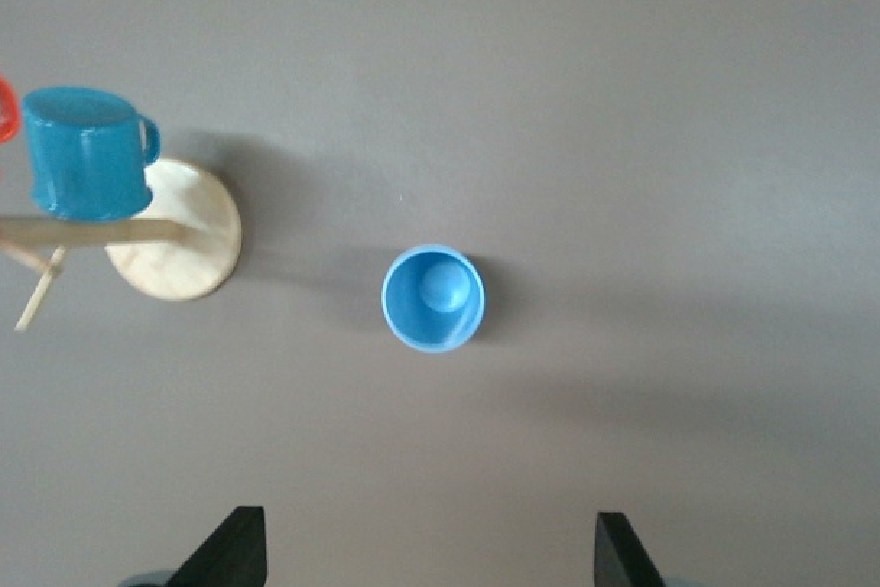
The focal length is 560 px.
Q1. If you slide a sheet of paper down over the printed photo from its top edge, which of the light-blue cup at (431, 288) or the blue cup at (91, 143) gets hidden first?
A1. The blue cup

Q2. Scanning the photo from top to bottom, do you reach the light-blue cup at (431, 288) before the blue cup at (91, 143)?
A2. No

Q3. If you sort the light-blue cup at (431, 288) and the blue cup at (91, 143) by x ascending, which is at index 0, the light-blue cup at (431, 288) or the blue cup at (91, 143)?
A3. The blue cup

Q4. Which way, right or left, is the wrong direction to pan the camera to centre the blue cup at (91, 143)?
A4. Right

